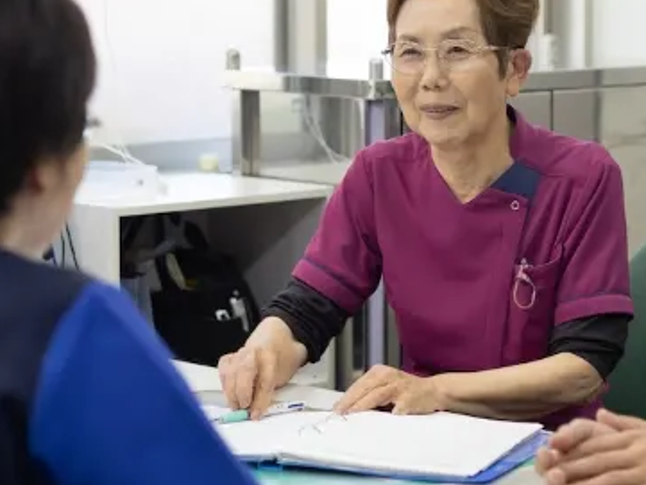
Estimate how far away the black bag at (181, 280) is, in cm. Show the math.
Edges: (137, 218), (233, 351)
Physical span ≈ 29.8 cm
Apparent span = sqrt((233 - 137)^2 + (351 - 218)^2) = 164 px
Focal length ≈ 1940 px
Depth = focal length * physical span / apparent span = 1940 * 29.8 / 164 = 352.5 cm
